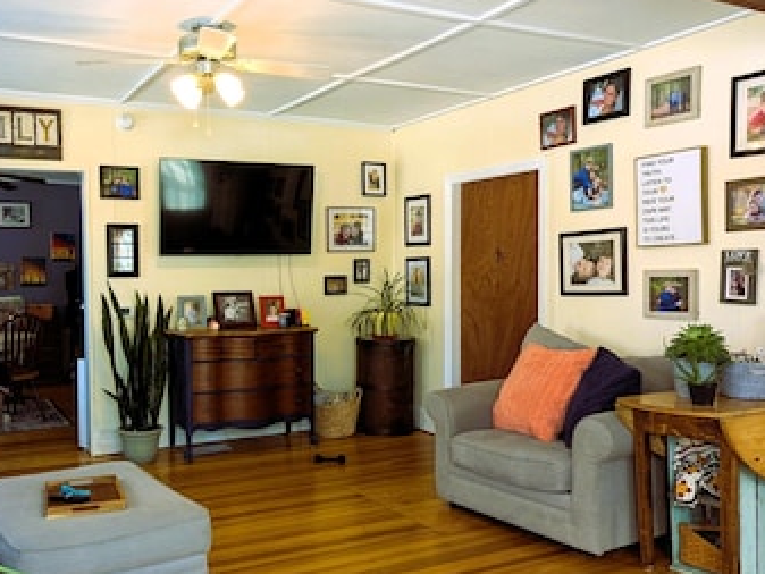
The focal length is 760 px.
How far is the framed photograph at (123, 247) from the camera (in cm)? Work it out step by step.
Opposite edges: (122, 223), (123, 277)
Actual span: about 37.8 cm
Span in the image = sqrt((123 - 122)^2 + (277 - 223)^2) = 54 px
Depth = focal length * actual span / span in the image = 760 * 37.8 / 54 = 532.0 cm
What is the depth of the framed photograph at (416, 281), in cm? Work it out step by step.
Opposite edges: (418, 256), (418, 306)
Actual span: about 38.6 cm
Span in the image = 306 - 256 = 50 px
Depth = focal length * actual span / span in the image = 760 * 38.6 / 50 = 586.7 cm
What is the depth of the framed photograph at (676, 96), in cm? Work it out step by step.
Opposite edges: (700, 67), (646, 125)
Actual span: about 40.3 cm
Span in the image = sqrt((700 - 646)^2 + (125 - 67)^2) = 79 px
Depth = focal length * actual span / span in the image = 760 * 40.3 / 79 = 387.7 cm
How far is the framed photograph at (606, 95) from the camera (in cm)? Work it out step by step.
Opposite edges: (630, 68), (583, 123)
Actual span: about 40.1 cm
Span in the image = sqrt((630 - 583)^2 + (123 - 68)^2) = 72 px
Depth = focal length * actual span / span in the image = 760 * 40.1 / 72 = 423.3 cm
